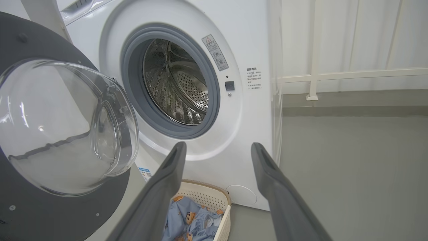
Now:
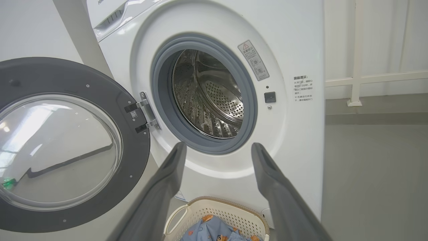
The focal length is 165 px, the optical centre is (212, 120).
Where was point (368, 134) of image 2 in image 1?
[321, 124]
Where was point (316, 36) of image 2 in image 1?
[263, 34]
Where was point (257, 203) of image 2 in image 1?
[222, 181]
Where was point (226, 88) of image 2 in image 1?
[198, 79]
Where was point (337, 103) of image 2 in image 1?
[298, 97]
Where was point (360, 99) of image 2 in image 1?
[317, 94]
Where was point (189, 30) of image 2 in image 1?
[158, 20]
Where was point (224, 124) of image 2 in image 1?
[195, 113]
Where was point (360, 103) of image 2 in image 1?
[317, 98]
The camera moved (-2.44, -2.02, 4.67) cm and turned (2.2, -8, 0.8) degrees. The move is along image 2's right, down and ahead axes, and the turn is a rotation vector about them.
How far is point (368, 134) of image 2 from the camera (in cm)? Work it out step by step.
Same point in image 1: (321, 124)
Lens distortion: too large to triangulate
Depth by eye ≈ 78.7 cm
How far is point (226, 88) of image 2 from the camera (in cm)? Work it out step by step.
Same point in image 1: (198, 79)
Lens distortion: small
Corrected for the turn = (198, 79) rotated by (-2.2, 8, -0.8) degrees = (221, 86)
Disparity in x = 221 − 226 = -5 px, too small to triangulate
Depth by eye ≈ 71.4 cm
